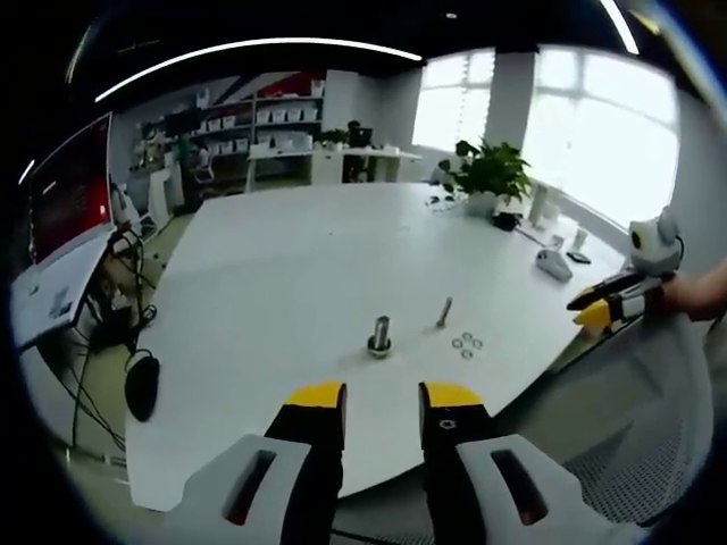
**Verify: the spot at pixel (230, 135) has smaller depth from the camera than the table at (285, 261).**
No.

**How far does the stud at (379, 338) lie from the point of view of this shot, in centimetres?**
Approximately 33.4 centimetres.

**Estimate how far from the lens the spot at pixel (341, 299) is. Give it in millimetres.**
Approximately 452 millimetres.

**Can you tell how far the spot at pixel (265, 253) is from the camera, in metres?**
Approximately 0.561 metres.

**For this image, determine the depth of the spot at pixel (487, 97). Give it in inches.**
Approximately 93.6 inches.

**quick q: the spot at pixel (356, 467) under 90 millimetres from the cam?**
No.

